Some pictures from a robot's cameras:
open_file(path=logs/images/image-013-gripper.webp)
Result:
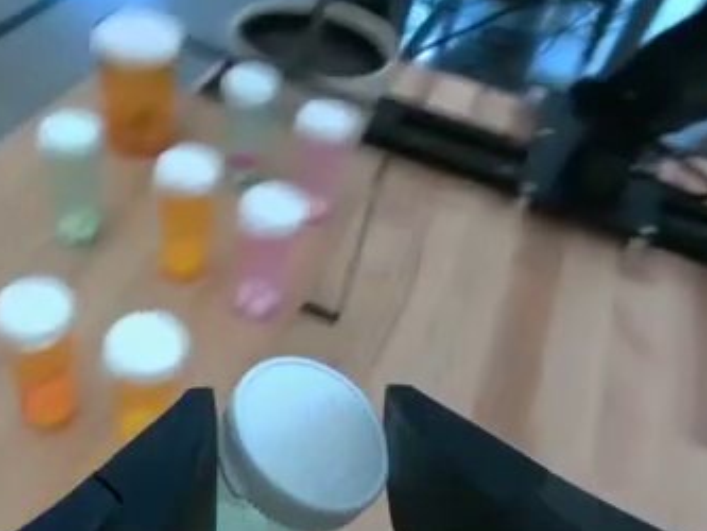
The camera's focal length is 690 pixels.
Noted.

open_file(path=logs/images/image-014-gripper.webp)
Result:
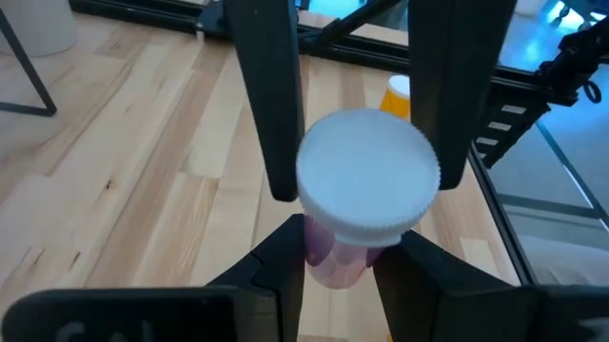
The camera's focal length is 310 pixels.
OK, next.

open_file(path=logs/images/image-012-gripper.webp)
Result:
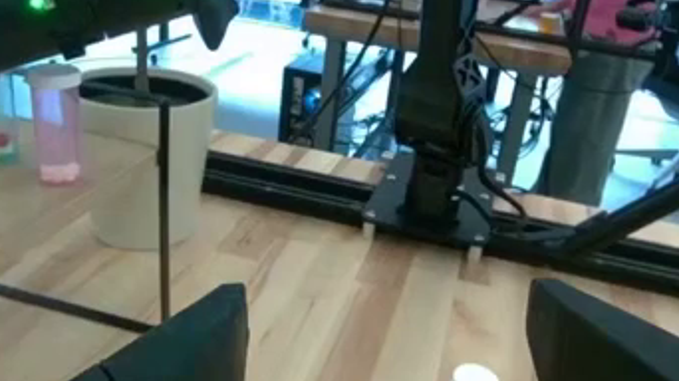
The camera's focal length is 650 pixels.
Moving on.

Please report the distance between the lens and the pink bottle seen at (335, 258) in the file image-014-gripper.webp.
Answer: 8.2 cm
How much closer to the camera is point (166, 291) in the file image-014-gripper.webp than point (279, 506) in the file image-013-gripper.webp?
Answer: 5.6 cm
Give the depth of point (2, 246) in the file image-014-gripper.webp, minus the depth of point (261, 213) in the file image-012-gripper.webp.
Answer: -42.8 cm
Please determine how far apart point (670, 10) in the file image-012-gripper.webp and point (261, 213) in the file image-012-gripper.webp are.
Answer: 150.5 cm
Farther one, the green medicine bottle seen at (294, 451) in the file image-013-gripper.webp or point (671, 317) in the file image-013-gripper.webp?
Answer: Point (671, 317) in the file image-013-gripper.webp
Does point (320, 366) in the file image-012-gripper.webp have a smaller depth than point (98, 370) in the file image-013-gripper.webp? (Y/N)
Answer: N
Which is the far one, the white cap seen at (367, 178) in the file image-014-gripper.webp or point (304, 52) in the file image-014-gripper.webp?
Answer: Point (304, 52) in the file image-014-gripper.webp
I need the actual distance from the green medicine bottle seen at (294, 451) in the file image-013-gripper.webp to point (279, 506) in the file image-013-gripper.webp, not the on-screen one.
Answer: 0.8 cm
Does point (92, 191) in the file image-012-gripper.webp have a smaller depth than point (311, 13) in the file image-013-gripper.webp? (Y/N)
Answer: Y
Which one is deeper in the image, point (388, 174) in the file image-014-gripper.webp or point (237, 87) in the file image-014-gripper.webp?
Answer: Point (237, 87) in the file image-014-gripper.webp
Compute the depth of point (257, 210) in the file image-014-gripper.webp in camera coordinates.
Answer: 31.2 cm
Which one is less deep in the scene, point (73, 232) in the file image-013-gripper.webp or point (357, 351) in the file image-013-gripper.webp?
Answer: Point (73, 232) in the file image-013-gripper.webp
